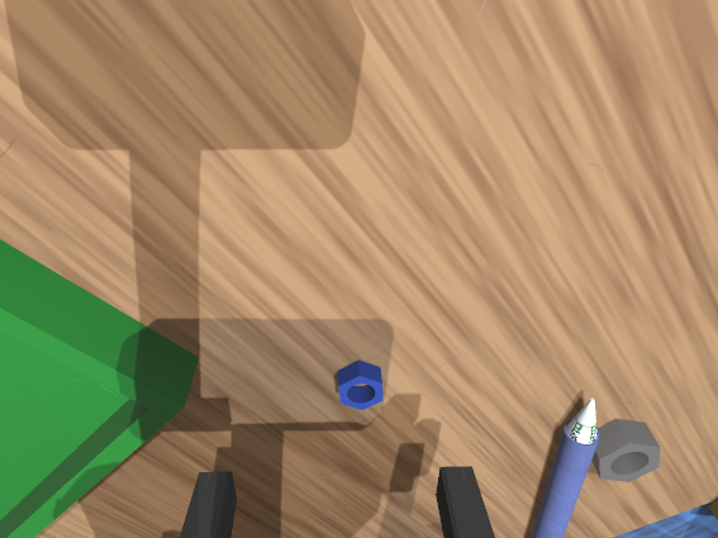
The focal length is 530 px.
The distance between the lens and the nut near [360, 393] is 163 millimeters.
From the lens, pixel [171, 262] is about 136 millimeters away.
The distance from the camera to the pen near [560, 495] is 186 millimeters.
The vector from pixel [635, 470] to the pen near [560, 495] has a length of 26 millimeters.
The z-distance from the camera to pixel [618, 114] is 120 millimeters.
